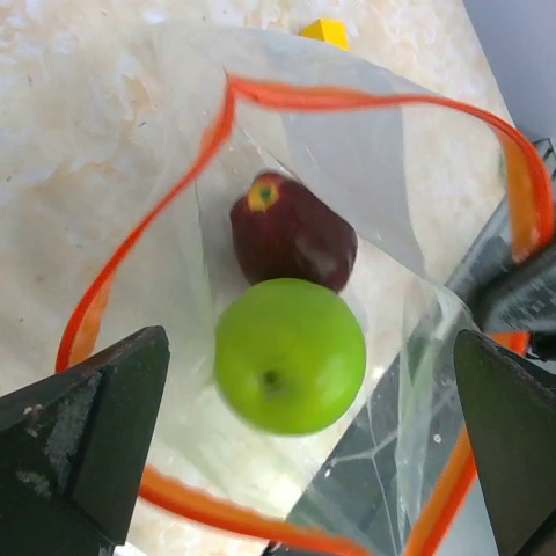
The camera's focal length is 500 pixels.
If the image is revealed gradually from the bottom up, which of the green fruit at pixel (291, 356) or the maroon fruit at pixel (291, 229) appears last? the maroon fruit
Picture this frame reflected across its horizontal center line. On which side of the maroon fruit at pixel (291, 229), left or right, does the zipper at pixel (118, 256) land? left
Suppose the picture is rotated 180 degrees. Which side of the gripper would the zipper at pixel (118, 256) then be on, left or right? right
